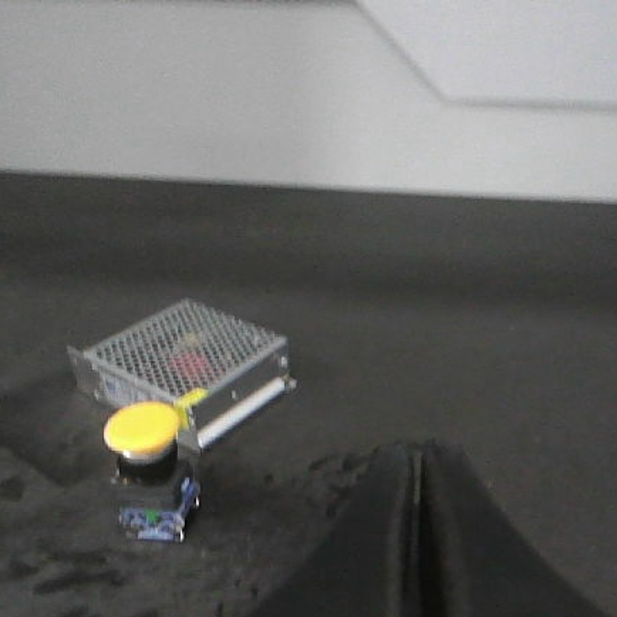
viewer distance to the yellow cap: 37.8 cm
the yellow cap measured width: 3.7 cm
